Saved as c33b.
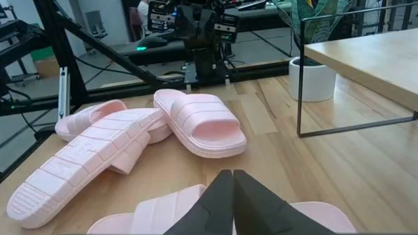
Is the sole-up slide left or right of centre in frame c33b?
left
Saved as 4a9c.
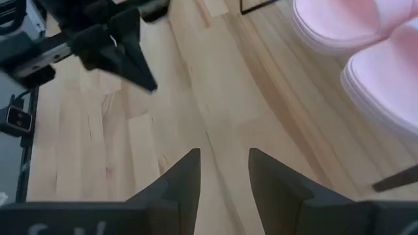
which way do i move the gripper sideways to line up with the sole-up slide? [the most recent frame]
right
